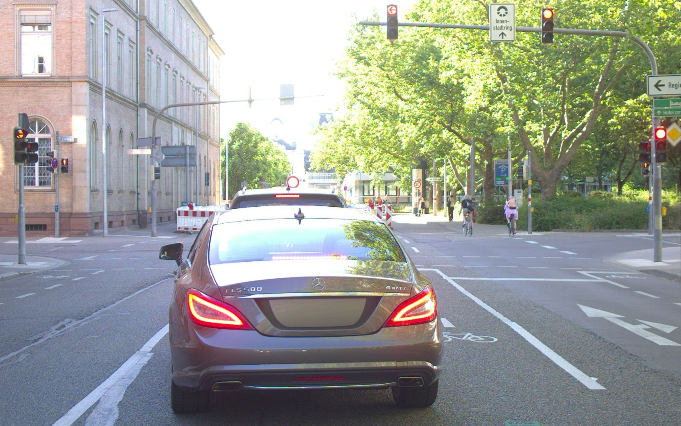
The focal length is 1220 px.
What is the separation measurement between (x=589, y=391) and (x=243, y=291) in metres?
3.45

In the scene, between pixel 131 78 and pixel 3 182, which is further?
pixel 131 78

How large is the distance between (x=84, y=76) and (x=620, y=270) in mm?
26109

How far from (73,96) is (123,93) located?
18.0 ft

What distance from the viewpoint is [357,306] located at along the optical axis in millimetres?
7631

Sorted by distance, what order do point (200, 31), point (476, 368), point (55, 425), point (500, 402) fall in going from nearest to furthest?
point (55, 425)
point (500, 402)
point (476, 368)
point (200, 31)

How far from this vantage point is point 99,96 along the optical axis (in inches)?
1823

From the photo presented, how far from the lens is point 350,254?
849 cm

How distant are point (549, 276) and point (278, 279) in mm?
16743

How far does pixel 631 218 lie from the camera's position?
50.3 m

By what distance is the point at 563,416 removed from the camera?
853 centimetres

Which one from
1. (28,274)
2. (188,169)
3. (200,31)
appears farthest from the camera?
(200,31)

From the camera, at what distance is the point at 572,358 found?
1156 centimetres

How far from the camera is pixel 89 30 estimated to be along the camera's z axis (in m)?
46.1

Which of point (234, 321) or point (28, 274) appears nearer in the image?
point (234, 321)

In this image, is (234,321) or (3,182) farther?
(3,182)

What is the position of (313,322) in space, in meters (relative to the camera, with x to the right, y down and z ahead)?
(-0.15, 0.71, 7.57)

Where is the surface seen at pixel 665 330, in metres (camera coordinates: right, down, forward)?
(3.85, 1.42, 14.27)

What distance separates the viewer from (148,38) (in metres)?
58.4

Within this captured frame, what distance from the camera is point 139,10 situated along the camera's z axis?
55.6 m

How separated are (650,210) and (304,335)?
145 ft

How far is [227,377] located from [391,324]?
1.06 meters

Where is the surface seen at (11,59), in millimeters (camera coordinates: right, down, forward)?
(-12412, -5625, 46199)
